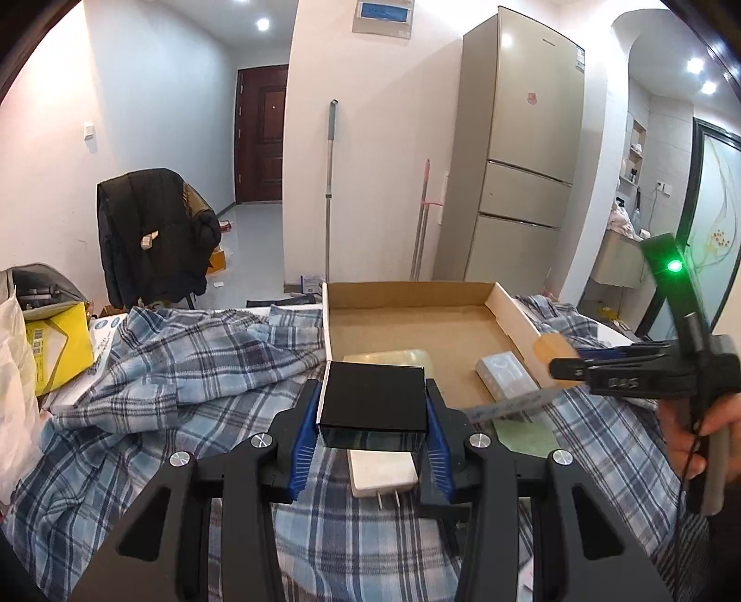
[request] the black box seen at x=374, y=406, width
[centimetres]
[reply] Approx. 3.7 cm
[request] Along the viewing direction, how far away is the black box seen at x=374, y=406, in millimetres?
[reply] Approx. 97 mm
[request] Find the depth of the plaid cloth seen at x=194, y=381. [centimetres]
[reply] Approx. 22.1 cm
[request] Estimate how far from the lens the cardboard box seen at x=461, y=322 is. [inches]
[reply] Approx. 14.0 in
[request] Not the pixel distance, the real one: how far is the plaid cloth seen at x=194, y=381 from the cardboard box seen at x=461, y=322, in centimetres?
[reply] Approx. 31.6 cm
